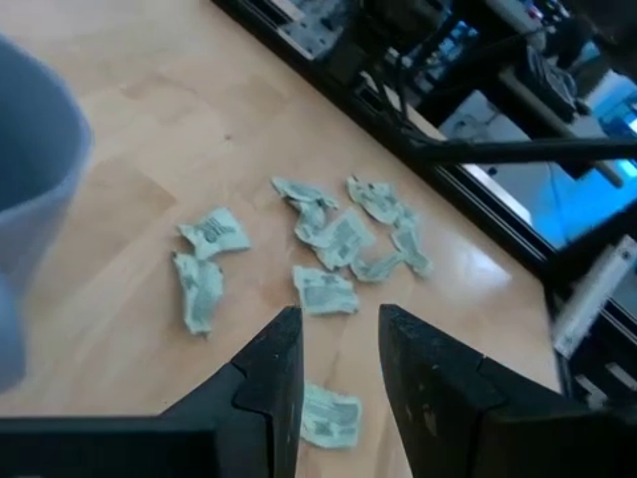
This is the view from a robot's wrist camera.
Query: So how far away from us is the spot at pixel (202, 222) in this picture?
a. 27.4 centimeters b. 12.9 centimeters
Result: a. 27.4 centimeters
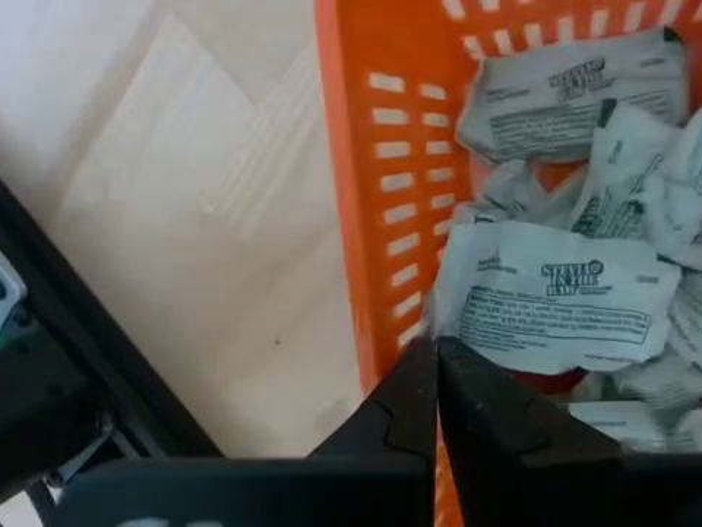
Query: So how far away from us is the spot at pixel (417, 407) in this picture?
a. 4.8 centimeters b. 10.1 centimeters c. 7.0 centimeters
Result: c. 7.0 centimeters
